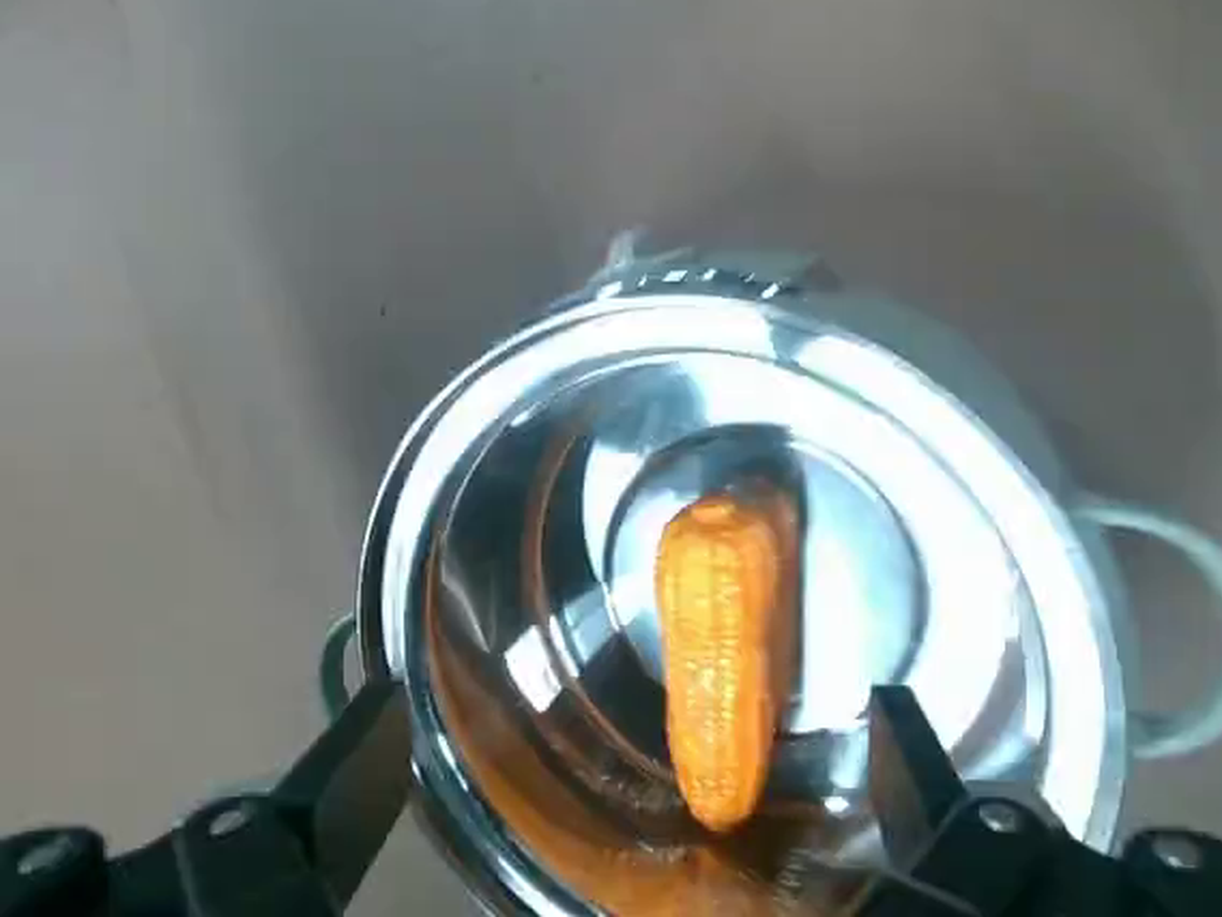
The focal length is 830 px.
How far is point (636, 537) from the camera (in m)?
0.337
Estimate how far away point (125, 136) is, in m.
0.459
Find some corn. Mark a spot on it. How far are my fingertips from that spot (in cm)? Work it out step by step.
Where the fingertips would meet: at (644, 696), depth ≈ 15.6 cm
Corn: at (718, 651), depth ≈ 29.4 cm
Ahead = object depth - fingertip depth = 29.4 - 15.6 = 13.8 cm
Right of the fingertips ≈ 1.9 cm
Down from the fingertips ≈ 3.3 cm
Distance = √(ahead² + right² + down²) = √(13.8² + 1.9² + 3.3²) = 14.3 cm
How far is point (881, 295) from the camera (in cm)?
34.6
